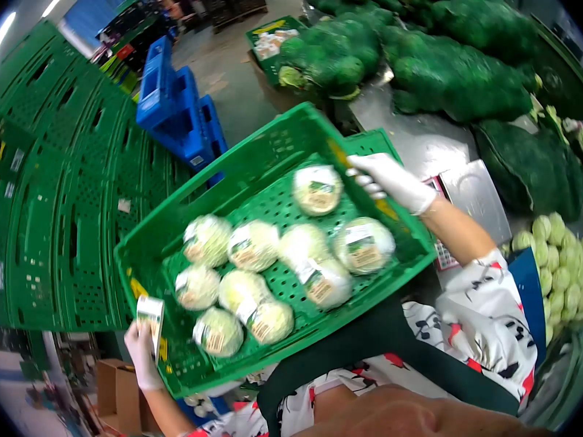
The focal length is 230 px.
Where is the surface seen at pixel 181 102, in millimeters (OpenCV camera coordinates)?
(-774, -821, 1294)

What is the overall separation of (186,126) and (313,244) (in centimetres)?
120.4

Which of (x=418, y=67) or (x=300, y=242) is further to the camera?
(x=418, y=67)

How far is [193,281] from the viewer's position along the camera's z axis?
47.5cm

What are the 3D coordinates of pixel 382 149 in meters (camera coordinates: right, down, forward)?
(0.279, -0.212, 0.624)

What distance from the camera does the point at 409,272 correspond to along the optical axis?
0.30m

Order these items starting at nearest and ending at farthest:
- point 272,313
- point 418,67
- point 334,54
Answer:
1. point 272,313
2. point 418,67
3. point 334,54

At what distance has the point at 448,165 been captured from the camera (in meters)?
0.74

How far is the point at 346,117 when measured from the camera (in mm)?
1365

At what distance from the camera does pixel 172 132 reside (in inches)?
45.89

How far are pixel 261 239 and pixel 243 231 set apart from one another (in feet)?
0.14

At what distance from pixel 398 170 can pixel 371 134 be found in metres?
0.38

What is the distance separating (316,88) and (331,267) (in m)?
0.69

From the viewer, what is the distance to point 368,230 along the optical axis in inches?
16.62

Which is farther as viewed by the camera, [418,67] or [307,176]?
[418,67]

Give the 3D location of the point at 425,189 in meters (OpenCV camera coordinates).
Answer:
(0.206, -0.044, 0.300)

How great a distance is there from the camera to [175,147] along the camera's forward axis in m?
1.18

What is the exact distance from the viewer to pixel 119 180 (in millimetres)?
753

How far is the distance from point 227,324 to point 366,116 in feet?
2.95

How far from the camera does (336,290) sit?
42.4cm

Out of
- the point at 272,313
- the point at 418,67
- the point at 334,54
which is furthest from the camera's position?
the point at 334,54

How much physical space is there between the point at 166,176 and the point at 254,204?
842 mm

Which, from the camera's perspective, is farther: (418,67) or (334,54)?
(334,54)
